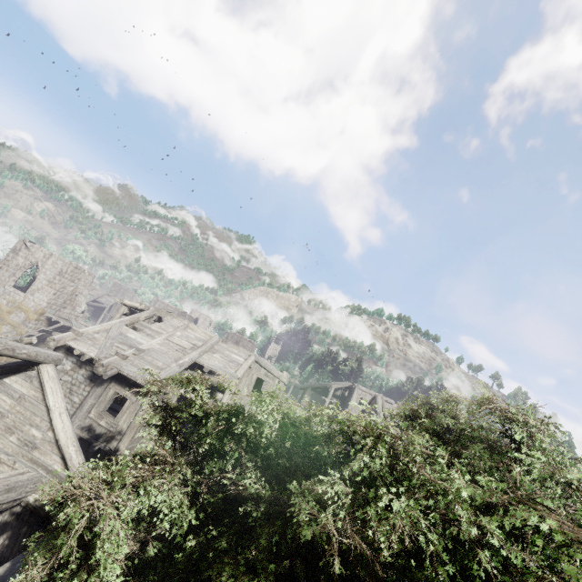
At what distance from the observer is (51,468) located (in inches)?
334

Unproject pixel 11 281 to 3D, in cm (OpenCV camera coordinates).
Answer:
(-2488, -85, 2589)

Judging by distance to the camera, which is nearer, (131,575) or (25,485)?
(131,575)

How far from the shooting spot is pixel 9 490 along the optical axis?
742 centimetres

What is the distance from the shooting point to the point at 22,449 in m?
8.69

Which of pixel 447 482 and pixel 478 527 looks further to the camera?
pixel 447 482

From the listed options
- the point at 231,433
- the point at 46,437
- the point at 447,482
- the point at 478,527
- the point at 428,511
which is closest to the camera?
the point at 428,511

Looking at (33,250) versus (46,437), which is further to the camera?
(33,250)

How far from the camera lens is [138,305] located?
18844 mm

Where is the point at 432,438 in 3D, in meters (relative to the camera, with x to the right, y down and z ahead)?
(2.80, 2.92, 5.76)

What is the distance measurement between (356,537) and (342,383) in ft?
118

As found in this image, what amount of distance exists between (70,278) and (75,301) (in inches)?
222

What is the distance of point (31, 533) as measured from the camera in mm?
8078

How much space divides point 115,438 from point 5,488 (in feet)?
15.8

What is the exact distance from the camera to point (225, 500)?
602cm

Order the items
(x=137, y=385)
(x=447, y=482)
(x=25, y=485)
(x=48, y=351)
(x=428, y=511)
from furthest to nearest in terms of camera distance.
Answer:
1. (x=137, y=385)
2. (x=48, y=351)
3. (x=25, y=485)
4. (x=447, y=482)
5. (x=428, y=511)

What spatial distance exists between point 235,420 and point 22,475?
711 centimetres

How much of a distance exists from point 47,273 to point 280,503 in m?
30.9

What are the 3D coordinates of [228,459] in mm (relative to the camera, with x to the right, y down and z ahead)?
(-1369, 3707, 6395)

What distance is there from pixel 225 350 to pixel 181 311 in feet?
119

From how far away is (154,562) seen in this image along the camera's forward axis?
522cm

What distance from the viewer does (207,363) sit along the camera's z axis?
595 inches

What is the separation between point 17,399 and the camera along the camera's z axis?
9195mm
